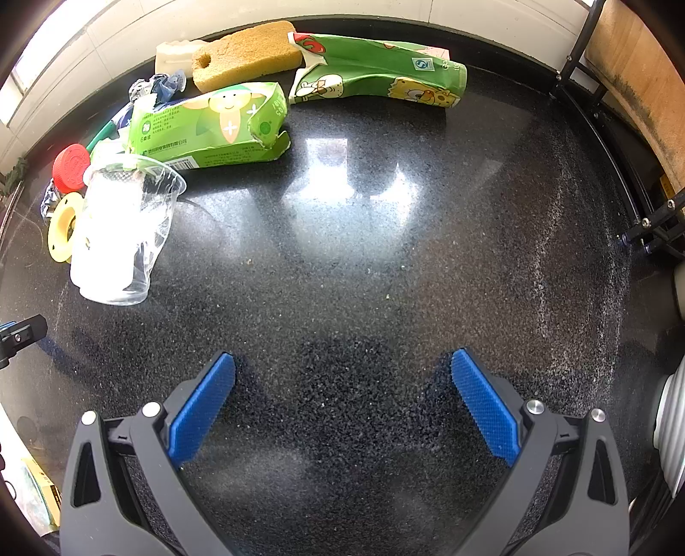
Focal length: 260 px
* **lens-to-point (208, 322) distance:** 121 mm
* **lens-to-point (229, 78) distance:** 161 mm
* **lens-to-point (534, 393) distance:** 107 mm
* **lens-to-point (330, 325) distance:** 121 mm
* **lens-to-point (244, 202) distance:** 141 mm
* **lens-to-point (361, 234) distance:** 135 mm
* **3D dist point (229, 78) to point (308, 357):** 232 mm
